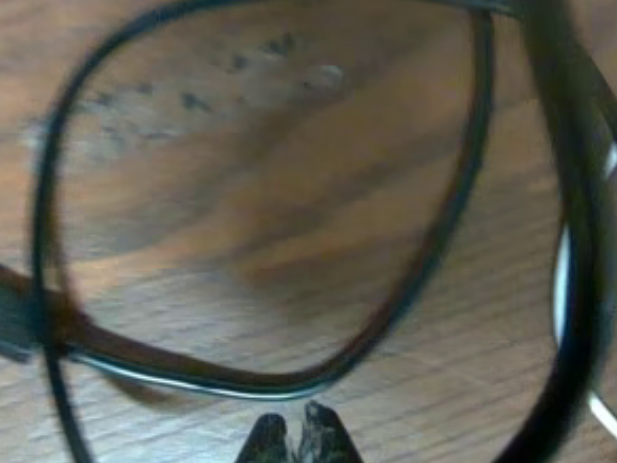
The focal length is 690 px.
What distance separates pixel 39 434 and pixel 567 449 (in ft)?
0.427

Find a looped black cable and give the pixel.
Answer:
(248,11)

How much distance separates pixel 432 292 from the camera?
17.0cm

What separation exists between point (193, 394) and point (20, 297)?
0.049m

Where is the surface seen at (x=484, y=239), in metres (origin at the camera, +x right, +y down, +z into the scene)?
(0.043, 0.002, 0.171)

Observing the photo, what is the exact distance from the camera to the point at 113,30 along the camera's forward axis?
0.172 metres

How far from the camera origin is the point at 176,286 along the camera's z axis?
0.555 feet

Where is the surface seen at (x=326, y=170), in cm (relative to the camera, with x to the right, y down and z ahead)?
(0.4, -1.5, 17.1)

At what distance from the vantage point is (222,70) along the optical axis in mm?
172

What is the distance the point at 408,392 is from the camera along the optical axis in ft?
0.554

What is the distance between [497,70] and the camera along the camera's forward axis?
6.82 inches

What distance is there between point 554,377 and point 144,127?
4.67 inches

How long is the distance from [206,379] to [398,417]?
4.8 centimetres

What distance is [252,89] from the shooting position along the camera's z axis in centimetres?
17.2

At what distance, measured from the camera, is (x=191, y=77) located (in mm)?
171
